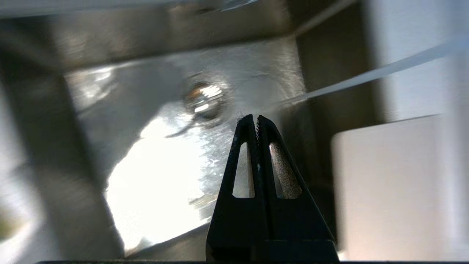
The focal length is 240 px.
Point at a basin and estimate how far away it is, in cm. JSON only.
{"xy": [108, 68], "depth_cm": 44.8}
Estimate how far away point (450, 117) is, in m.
0.466
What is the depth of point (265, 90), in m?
0.574
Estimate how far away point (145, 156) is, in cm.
48.7
